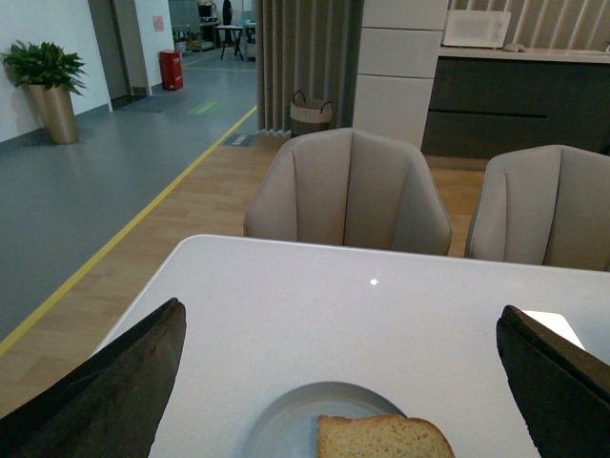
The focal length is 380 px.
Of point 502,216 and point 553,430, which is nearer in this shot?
point 553,430

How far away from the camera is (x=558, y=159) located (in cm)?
85.6

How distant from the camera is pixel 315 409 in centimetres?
46.1

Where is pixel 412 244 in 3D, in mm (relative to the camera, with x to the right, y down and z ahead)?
(256, 25, 899)

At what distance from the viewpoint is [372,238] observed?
969 millimetres

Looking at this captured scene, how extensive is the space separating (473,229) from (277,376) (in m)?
0.555

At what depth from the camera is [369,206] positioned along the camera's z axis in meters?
0.947

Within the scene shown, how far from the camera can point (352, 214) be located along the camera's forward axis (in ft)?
3.192

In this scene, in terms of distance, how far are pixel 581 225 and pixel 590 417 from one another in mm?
973

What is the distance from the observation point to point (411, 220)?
0.894 metres

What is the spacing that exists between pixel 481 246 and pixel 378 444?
55.3cm

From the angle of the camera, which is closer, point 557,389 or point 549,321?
point 557,389

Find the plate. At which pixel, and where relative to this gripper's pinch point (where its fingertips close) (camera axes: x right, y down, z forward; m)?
[287, 420], offset (-0.029, 0.198, 0.345)

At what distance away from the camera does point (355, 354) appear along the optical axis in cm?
55.2

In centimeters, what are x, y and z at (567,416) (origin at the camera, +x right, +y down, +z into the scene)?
(5.3, 3.7, 7.6)

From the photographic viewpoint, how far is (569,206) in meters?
0.857

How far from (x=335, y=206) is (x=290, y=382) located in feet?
1.783

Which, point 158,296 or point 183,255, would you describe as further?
point 183,255
